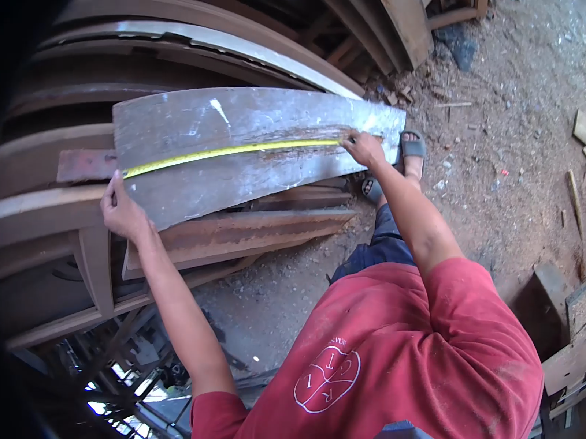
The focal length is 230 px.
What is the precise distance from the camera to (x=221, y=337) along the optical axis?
9.714ft

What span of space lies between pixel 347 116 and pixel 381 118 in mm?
227

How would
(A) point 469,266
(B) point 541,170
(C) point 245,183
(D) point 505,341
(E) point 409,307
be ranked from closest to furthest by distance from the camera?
(D) point 505,341 < (A) point 469,266 < (E) point 409,307 < (C) point 245,183 < (B) point 541,170

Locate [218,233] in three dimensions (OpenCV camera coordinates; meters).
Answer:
(-0.223, 0.038, 0.645)

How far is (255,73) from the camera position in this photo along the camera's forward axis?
0.547m

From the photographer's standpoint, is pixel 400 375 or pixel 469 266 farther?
pixel 469 266

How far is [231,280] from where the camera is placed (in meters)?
2.110

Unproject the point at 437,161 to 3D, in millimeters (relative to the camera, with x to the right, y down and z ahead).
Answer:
(723, -312, 952)

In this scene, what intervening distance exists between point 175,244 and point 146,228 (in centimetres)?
25.7

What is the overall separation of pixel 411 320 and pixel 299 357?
0.650 feet

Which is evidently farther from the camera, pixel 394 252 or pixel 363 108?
pixel 363 108

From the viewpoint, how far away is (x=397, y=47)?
616mm

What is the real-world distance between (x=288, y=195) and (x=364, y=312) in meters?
0.589

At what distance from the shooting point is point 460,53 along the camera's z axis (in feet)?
2.071

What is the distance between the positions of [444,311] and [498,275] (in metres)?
1.379

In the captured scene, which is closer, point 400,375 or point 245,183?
point 400,375

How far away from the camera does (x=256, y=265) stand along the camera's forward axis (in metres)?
1.874

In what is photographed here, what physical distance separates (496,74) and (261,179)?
123.3 cm

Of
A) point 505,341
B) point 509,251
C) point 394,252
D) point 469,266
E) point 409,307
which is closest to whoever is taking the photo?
point 505,341

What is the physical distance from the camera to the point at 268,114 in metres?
0.500

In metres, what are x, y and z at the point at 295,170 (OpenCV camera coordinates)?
(0.006, -0.140, 0.634)

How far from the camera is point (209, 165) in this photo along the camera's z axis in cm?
46.2

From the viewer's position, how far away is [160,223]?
0.428 m
